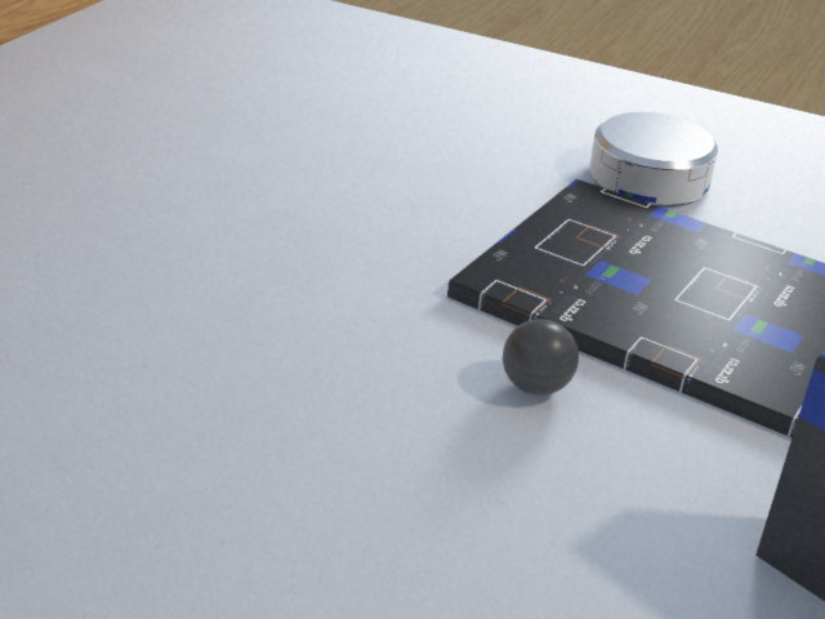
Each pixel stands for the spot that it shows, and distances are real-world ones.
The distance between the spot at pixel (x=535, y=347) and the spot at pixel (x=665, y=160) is 24.4cm.
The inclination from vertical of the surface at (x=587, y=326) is 89 deg.
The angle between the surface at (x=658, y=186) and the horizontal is 90 deg.
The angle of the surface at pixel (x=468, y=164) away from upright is 90 deg.
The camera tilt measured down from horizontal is 34 deg.
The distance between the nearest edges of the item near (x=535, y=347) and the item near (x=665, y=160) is 20.4cm.
